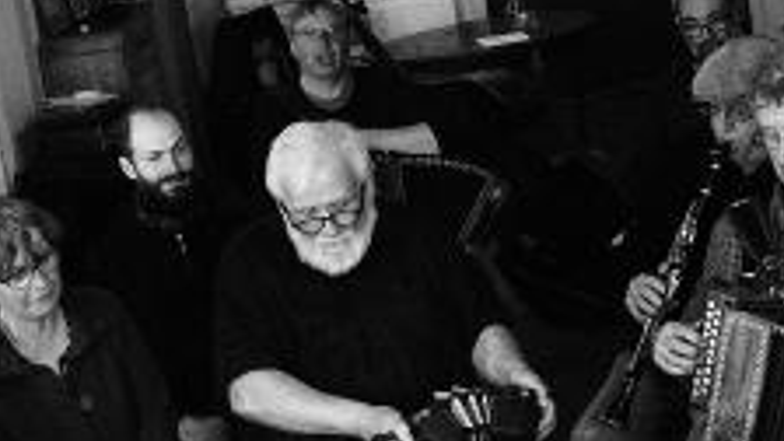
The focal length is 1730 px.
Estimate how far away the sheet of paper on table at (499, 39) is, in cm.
879.7
